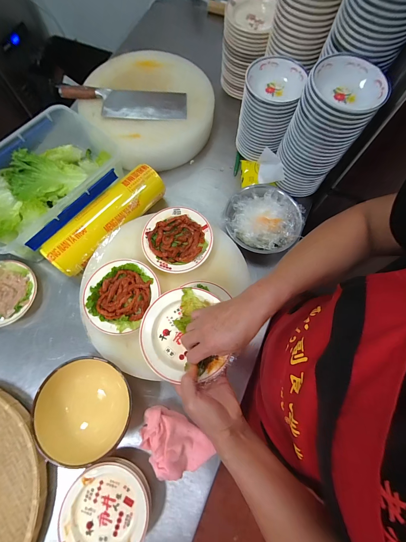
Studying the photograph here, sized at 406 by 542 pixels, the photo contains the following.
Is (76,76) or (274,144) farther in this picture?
(76,76)

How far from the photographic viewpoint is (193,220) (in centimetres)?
58.0

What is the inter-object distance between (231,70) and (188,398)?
2.999ft

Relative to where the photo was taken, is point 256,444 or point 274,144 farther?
point 274,144

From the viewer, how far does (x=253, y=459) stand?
0.32 meters

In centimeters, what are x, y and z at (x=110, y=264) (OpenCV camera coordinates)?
(-19.7, -1.3, 53.3)

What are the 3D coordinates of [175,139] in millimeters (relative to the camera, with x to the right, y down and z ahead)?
(-78, -377, 724)

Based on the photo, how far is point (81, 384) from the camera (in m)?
0.50

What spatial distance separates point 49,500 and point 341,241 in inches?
27.77

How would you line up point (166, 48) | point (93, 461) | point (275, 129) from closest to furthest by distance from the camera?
point (93, 461)
point (275, 129)
point (166, 48)

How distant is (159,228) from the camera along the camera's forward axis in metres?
0.57

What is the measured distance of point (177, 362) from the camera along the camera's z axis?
1.365 feet

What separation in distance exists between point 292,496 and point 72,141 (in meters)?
0.89

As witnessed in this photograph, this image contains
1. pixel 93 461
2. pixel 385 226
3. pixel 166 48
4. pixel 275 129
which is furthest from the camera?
pixel 166 48

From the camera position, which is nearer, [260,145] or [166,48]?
[260,145]

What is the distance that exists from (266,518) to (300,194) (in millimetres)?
640

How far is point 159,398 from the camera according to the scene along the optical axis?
54.2 centimetres

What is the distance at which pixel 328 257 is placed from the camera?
337mm

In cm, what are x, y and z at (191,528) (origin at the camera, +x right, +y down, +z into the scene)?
(-2.1, 48.6, 47.4)

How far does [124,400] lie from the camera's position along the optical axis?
519 millimetres

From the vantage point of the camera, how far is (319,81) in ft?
1.55

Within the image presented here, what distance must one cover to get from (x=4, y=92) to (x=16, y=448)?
1458 mm

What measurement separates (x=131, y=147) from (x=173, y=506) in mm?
822
